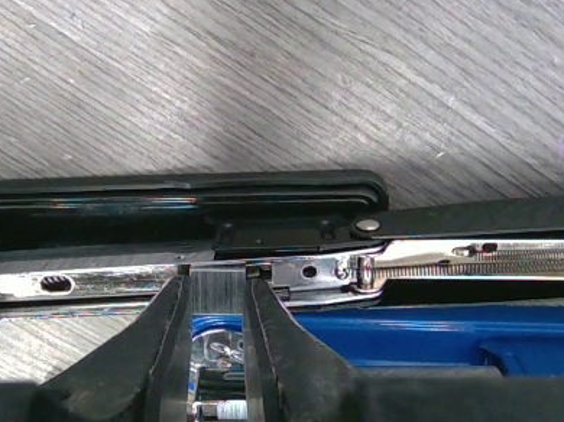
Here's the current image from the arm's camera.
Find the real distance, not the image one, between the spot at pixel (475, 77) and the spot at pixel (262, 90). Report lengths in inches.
2.3 inches
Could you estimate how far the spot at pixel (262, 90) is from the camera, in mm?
162 millimetres
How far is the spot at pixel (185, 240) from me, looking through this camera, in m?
0.171 metres
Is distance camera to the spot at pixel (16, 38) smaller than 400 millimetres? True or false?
true
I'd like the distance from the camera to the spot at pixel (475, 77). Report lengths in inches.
6.4 inches
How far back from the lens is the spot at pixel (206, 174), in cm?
17.2 centimetres
